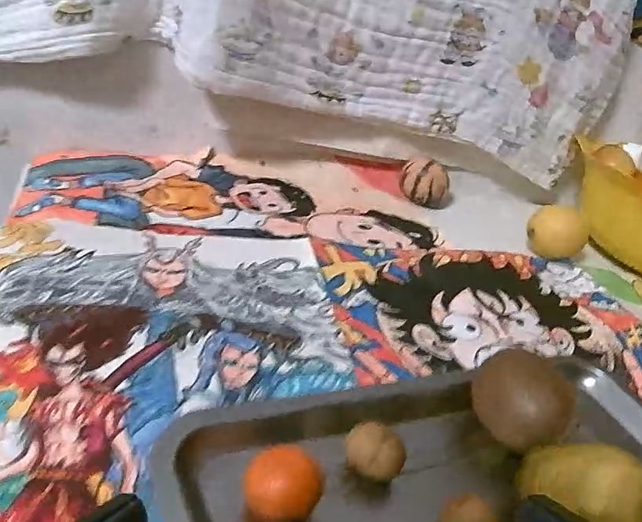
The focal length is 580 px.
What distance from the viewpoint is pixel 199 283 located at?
0.384 metres

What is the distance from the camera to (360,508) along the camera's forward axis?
23.8cm

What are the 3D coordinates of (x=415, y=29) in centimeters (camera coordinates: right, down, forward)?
(8.8, -22.6, 52.2)

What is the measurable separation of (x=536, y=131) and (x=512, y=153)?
37 mm

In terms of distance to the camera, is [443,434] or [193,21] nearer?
[443,434]

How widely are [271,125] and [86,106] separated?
0.600 ft

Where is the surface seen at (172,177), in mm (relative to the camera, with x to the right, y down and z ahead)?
(-139, -81, 531)

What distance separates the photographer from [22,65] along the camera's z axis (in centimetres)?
47.9

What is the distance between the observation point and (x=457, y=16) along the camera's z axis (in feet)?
1.715

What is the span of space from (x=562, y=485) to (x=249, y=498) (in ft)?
0.450

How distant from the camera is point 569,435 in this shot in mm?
311

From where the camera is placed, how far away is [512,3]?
51.9 cm

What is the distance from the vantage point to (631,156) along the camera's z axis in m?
0.583

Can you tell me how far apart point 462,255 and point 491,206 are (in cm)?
16.6

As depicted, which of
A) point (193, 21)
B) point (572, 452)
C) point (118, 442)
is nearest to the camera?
point (572, 452)

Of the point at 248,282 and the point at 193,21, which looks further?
the point at 193,21

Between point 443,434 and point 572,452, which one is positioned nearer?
point 572,452

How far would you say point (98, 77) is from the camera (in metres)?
0.507

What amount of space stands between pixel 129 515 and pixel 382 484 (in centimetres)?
16.2

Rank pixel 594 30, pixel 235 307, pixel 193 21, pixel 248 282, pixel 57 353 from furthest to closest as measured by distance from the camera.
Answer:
pixel 594 30
pixel 193 21
pixel 248 282
pixel 235 307
pixel 57 353

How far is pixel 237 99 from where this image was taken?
1.711 feet

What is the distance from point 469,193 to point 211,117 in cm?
29.6

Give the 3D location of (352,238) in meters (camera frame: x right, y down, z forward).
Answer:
(0.027, -0.019, 0.493)
